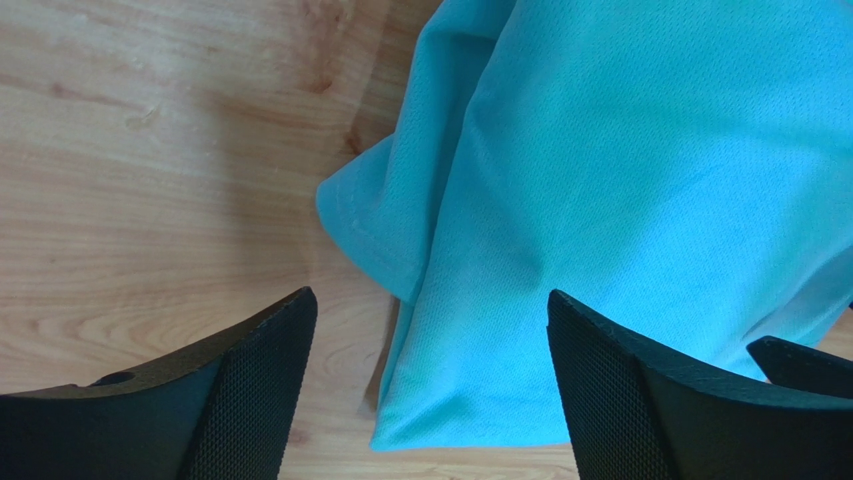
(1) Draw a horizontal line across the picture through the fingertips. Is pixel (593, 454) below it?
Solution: Yes.
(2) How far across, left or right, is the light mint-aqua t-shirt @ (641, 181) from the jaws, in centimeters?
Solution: Right: 6.9 centimeters.
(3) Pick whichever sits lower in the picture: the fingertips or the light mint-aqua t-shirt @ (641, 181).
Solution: The fingertips.
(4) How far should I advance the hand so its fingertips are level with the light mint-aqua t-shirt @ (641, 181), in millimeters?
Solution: 25 millimeters.
